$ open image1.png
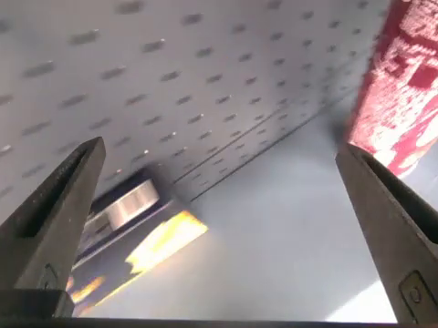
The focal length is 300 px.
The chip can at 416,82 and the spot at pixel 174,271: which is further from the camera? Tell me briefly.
The more distant is the spot at pixel 174,271.
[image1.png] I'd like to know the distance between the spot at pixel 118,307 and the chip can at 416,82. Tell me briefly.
I'd say 31.8 cm.
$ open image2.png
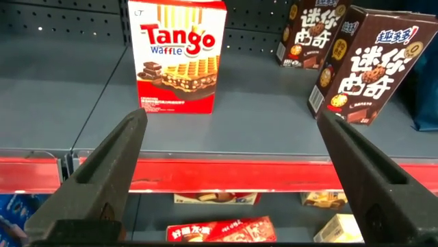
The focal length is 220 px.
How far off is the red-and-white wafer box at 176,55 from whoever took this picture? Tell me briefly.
Roughly 25.2 cm.
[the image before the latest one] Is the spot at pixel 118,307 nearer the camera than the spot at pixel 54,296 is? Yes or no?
no
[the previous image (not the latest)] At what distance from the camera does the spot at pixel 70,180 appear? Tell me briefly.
Somewhere near 9.3 cm.
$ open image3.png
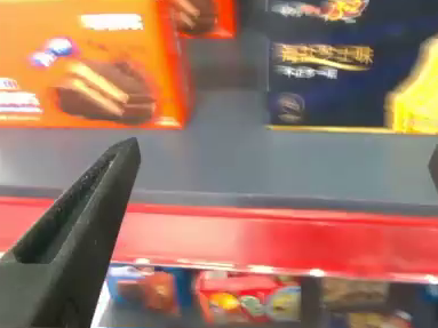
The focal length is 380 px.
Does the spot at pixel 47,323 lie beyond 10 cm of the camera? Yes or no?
no
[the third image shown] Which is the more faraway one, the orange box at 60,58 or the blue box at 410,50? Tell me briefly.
The orange box is the farther one.
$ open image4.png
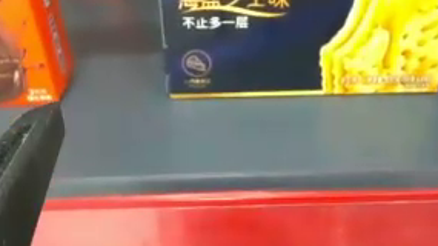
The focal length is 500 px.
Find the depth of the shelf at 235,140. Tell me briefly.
About 26.6 cm.
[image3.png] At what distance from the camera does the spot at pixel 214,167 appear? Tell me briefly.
Somewhere near 25.6 cm.
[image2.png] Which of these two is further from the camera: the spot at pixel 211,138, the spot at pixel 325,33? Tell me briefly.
The spot at pixel 325,33.
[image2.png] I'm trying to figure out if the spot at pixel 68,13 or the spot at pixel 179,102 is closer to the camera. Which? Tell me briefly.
the spot at pixel 179,102
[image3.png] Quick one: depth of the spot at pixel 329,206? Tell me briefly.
About 22.2 cm.
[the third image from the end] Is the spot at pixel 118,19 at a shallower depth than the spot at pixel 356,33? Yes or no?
no
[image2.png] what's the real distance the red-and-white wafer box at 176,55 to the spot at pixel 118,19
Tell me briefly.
My estimate is 25.9 cm.
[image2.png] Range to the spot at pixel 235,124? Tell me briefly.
That's 30.8 cm.
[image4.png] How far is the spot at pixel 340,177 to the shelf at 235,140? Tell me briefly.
Looks like 5.8 cm.
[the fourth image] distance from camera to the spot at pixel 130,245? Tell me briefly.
I'd say 24.2 cm.
